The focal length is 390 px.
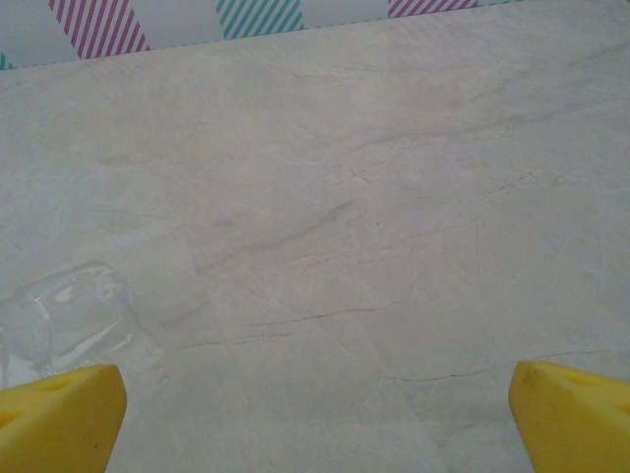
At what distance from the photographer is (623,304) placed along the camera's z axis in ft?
0.531

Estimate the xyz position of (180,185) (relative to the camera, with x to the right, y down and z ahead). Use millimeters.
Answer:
(-85, -34, 253)

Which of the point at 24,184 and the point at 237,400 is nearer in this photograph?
the point at 237,400

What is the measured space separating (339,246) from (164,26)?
0.356 meters

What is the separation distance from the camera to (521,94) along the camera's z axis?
0.865 ft

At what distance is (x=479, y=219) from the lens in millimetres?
201

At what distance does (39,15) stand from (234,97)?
0.275 metres

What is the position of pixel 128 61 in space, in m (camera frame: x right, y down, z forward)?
(-0.187, -0.181, 0.394)

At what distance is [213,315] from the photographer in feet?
0.612

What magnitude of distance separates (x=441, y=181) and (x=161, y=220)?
0.549ft

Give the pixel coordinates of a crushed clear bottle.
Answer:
(69,325)

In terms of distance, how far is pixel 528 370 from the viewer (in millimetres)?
87

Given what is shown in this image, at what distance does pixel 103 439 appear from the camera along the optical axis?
0.085 m

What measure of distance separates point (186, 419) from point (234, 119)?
0.213m

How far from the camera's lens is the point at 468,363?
155 millimetres

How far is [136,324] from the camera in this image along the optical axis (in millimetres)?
189

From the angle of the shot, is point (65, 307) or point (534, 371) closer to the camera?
point (534, 371)
